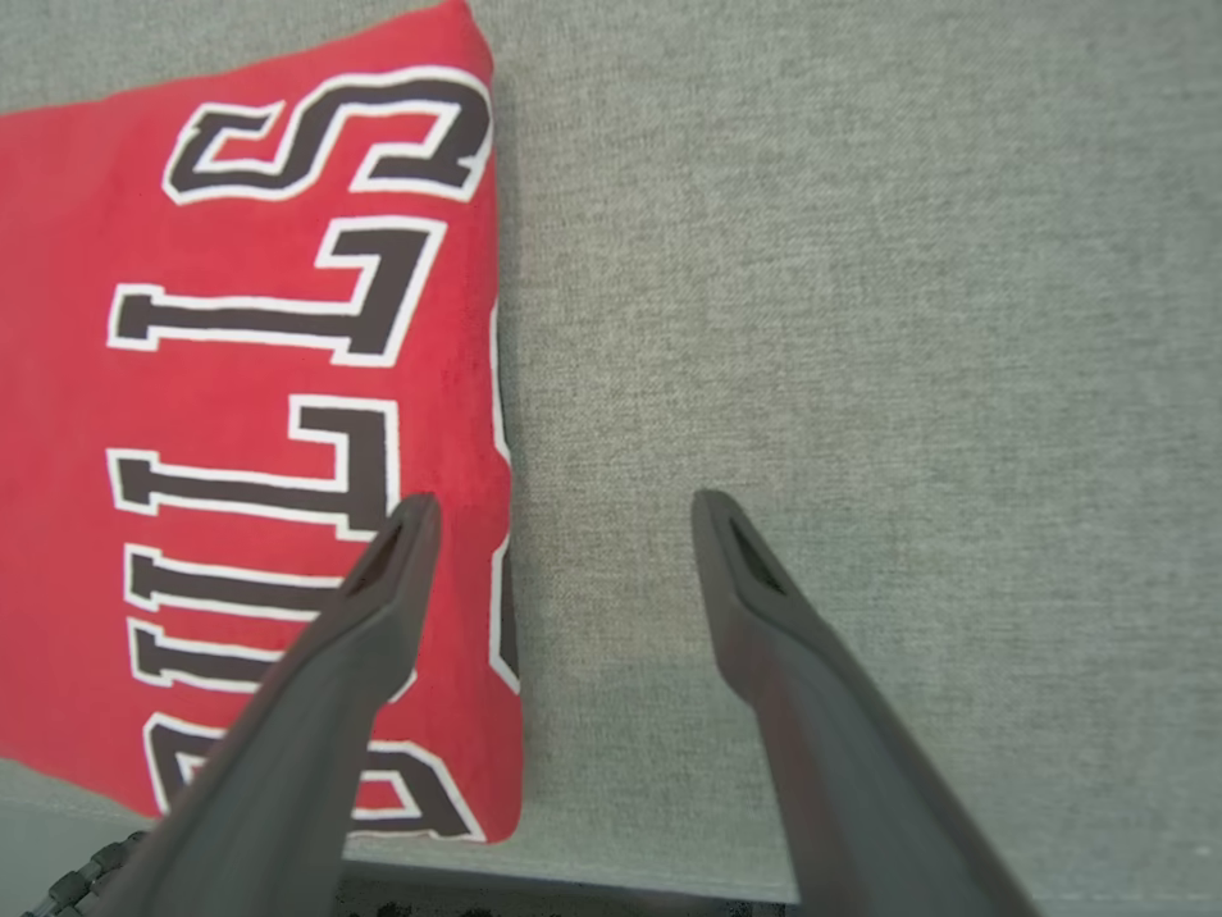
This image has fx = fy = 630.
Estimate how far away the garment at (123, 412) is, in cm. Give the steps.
Actual size ≈ 15.4 cm
Edges: (109, 98), (142, 811)
Size in the image = √((142 − 109)² + (811 − 98)²) = 714 px
Depth = focal length × actual size ÷ size in the image = 630 × 15.4 ÷ 714 = 13.6 cm
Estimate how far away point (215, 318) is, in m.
0.120
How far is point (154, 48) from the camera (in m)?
0.154
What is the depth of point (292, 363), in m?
0.117
